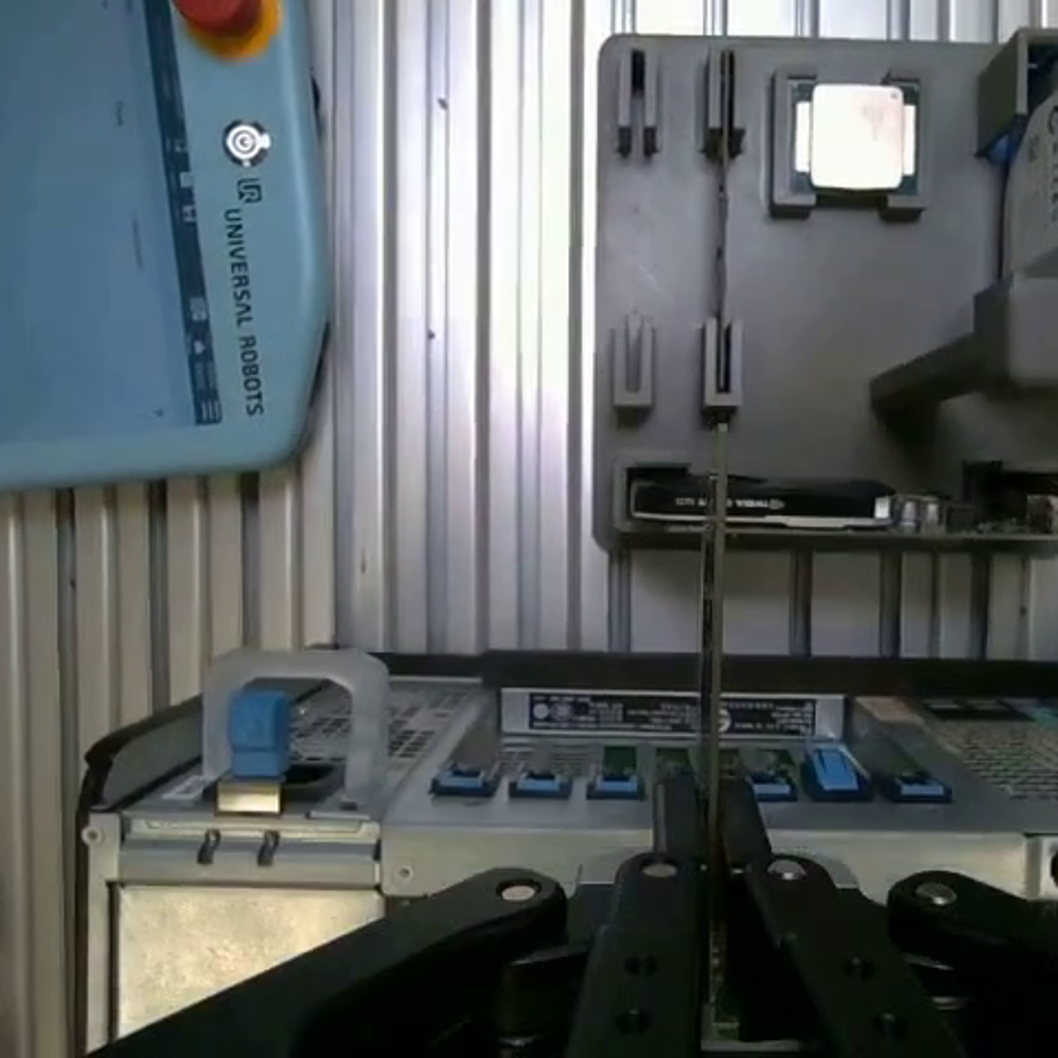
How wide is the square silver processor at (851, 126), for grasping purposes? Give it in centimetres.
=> About 4.7 cm
